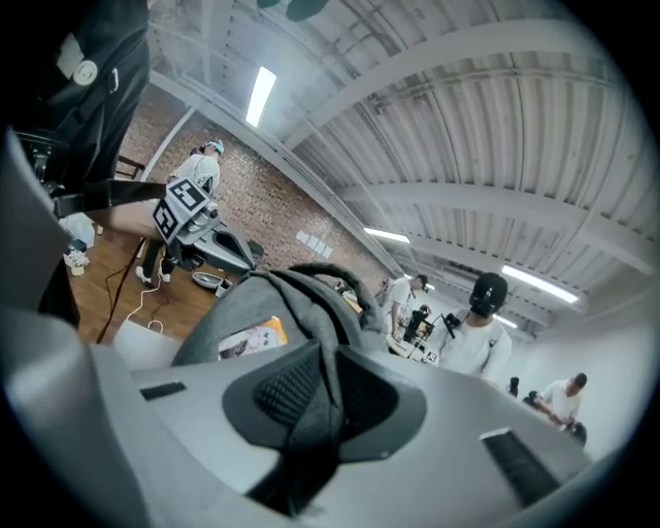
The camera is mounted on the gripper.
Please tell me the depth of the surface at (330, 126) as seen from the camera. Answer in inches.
74 in.
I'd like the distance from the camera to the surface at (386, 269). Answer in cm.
604 cm.
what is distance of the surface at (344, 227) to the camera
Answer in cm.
443 cm.
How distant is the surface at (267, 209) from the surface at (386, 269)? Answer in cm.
486 cm.
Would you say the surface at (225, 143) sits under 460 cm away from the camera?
Yes.
